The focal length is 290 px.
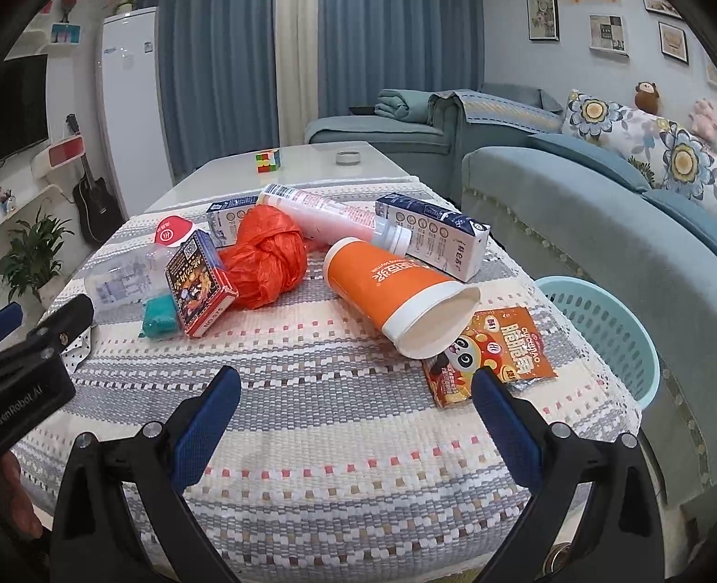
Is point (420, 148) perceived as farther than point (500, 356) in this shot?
Yes

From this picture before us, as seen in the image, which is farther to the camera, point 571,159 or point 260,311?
point 571,159

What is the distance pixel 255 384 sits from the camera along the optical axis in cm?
19.2

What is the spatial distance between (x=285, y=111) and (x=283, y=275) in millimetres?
2273

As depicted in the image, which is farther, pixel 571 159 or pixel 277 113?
pixel 277 113

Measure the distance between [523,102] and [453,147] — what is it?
898 mm

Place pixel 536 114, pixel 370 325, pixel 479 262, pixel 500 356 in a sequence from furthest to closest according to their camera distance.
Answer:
pixel 536 114 > pixel 479 262 > pixel 370 325 > pixel 500 356

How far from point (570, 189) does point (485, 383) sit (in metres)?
0.872

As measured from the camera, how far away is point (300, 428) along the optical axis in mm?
166

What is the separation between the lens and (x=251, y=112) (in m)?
1.895

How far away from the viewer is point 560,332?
0.219m

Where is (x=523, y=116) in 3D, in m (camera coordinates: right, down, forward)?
(0.818, -0.870, 1.043)

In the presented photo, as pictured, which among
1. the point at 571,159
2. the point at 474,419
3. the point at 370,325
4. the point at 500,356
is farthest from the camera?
the point at 571,159

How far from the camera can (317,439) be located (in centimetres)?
16.0

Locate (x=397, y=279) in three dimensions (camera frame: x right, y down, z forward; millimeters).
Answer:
(27, -8, 195)

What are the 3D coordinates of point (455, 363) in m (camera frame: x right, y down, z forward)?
(0.070, 0.052, 0.193)

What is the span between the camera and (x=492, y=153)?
0.981 meters

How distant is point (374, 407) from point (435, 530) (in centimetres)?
9.2

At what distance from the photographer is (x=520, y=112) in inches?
40.90

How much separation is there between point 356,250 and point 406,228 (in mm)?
106

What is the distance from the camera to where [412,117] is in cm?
138.6

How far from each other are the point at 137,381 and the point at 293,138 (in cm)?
235.9

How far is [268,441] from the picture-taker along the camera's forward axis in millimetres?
157
